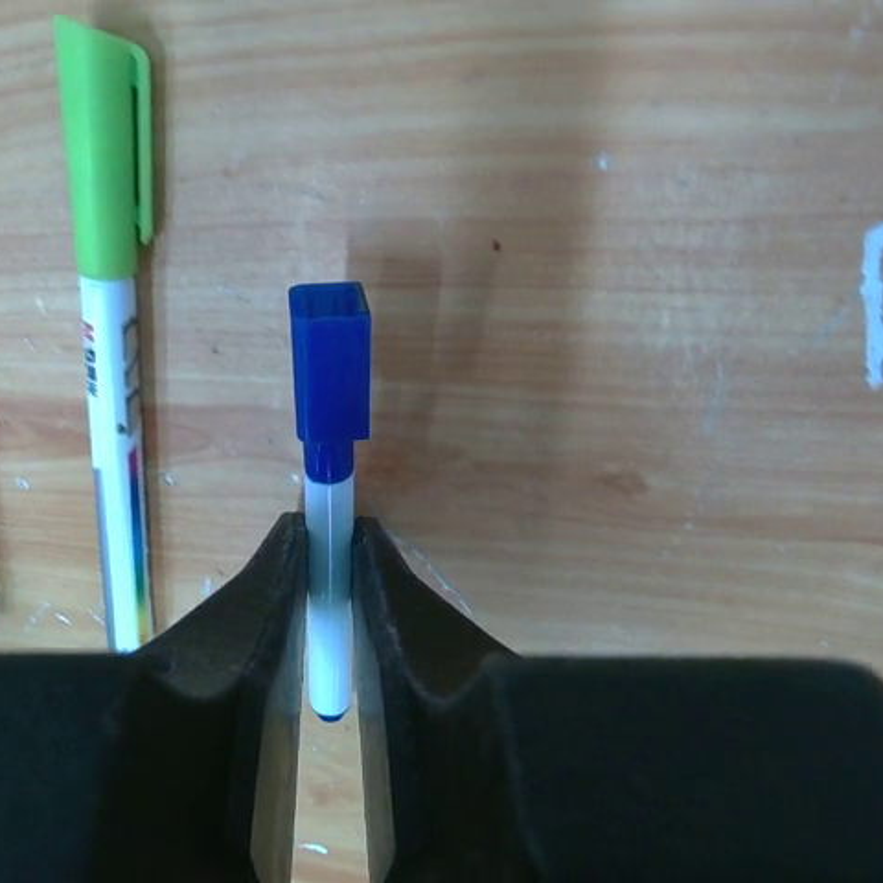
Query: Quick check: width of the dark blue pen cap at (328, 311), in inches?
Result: 0.5 inches
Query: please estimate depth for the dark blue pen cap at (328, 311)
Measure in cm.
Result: 10.8 centimeters
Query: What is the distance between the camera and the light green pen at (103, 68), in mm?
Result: 114 millimeters
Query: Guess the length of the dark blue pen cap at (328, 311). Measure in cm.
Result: 3.3 centimeters
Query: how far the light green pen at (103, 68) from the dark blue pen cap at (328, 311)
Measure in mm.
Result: 54 millimeters
